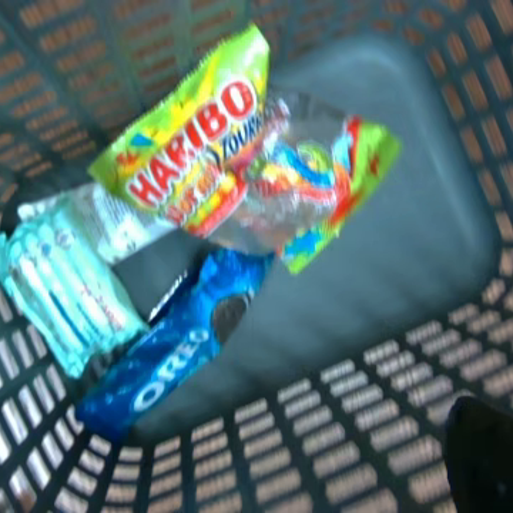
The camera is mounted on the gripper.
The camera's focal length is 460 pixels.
**From the camera's view, if the gripper moved a little leftward, would the space between it and the mint-green packet near (64,289) get smaller or larger?
a: smaller
b: larger**
a

**If I want to set a napkin beside the blue Oreo pack on the side facing the mint-green packet near (64,289), which side of the blue Oreo pack is that in the image, right or left?
a: right
b: left**
b

